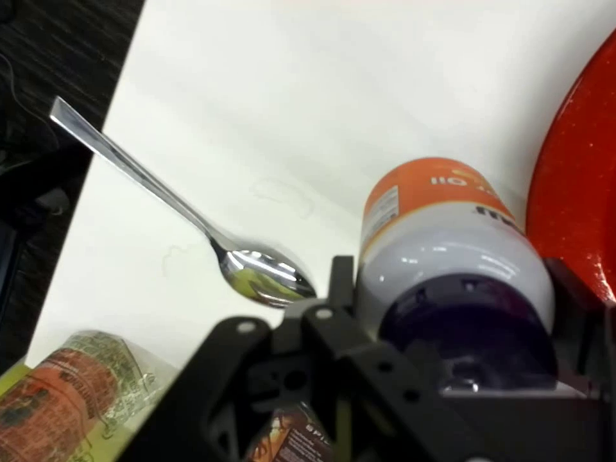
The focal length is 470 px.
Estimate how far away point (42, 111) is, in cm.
143.6
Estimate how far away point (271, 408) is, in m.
0.115
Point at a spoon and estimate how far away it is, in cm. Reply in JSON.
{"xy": [262, 278], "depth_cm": 30.2}
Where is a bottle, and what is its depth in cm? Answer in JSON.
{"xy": [456, 300], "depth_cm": 11.8}
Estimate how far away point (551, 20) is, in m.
0.200
